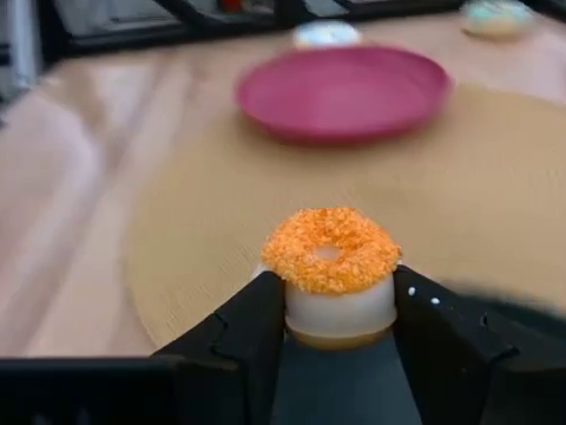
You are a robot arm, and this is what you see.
Input: Is the surface at [531, 248] or the surface at [512, 32] the nearer one?
Output: The surface at [531, 248].
Input: Is the surface at [164, 222] or the surface at [140, 109] the nearer one?
Output: The surface at [164, 222].
Input: Is the surface at [425, 283] or the surface at [78, 174] the nearer one?
Output: The surface at [425, 283].
Input: In this photo, does the surface at [545, 51] lie less than 80 centimetres from the point the shot was taken from? (Y/N)
Output: Y.
Input: Now find how far the surface at [531, 248] is from the surface at [425, 283].
Output: 15.8 centimetres.
